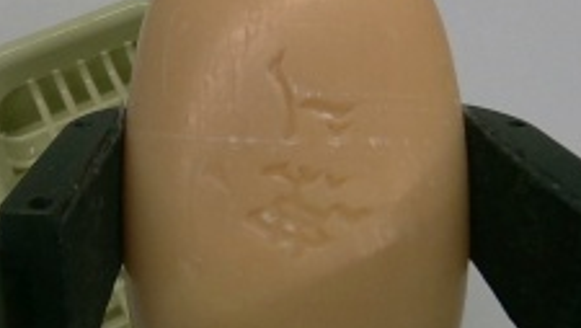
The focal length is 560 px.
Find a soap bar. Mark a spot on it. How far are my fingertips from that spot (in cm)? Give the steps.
Where the fingertips would meet: at (283, 145), depth ≈ 11.2 cm
Soap bar: at (295, 192), depth ≈ 7.3 cm
Forward = object depth - fingertip depth = 7.3 - 11.2 = -3.9 cm
Right of the fingertips ≈ -0.2 cm
Down from the fingertips ≈ 0.4 cm
Total distance = sqrt(forward^2 + right^2 + down^2) = sqrt((-3.9)^2 + (-0.2)^2 + 0.4^2) = 3.9 cm
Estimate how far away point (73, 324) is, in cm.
6.8
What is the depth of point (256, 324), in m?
0.070
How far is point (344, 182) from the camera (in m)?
0.074
